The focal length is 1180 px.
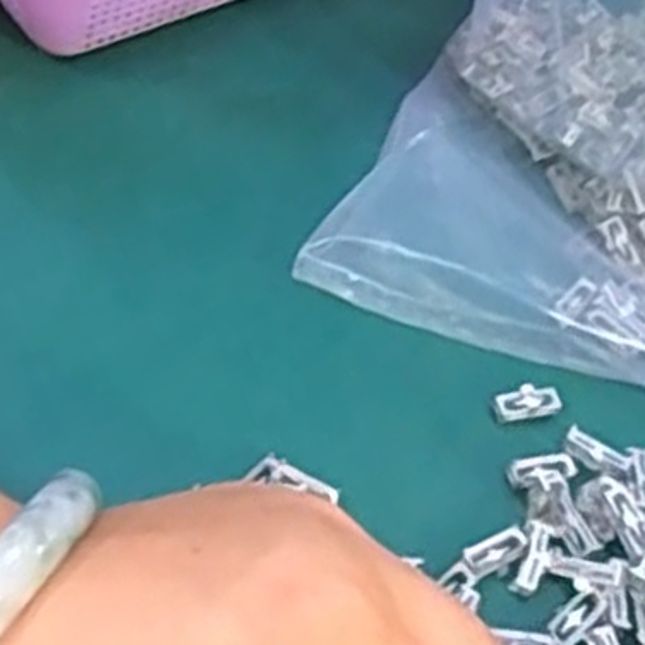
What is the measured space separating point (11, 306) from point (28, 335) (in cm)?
1.0

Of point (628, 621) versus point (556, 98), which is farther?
point (556, 98)

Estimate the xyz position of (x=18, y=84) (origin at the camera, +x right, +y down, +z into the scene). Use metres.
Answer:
(-0.092, -0.072, 0.347)

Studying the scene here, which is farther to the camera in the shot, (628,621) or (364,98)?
(364,98)

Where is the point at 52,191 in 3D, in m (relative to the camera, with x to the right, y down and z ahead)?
(-0.075, -0.037, 0.323)

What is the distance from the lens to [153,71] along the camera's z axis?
365mm

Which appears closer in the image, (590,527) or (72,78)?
(590,527)

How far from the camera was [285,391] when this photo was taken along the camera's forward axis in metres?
0.298

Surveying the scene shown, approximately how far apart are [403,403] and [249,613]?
0.121 metres

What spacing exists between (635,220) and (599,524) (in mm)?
97

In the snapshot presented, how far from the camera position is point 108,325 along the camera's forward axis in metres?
0.301

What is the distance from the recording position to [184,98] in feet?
1.178

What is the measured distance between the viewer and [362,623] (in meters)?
0.193

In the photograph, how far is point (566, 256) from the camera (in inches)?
13.33

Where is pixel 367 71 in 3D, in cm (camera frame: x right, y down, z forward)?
(1.5, -8.2, 38.2)

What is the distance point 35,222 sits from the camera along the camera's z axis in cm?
31.7

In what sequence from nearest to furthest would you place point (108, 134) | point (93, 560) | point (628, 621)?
point (93, 560), point (628, 621), point (108, 134)

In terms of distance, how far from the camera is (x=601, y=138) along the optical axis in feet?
1.122

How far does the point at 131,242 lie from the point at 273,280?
0.040 meters

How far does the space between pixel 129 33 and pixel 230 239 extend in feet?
0.281

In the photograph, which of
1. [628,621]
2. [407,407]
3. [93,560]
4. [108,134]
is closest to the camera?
[93,560]

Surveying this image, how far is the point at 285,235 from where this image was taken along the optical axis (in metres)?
0.325

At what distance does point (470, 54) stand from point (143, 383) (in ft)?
0.514
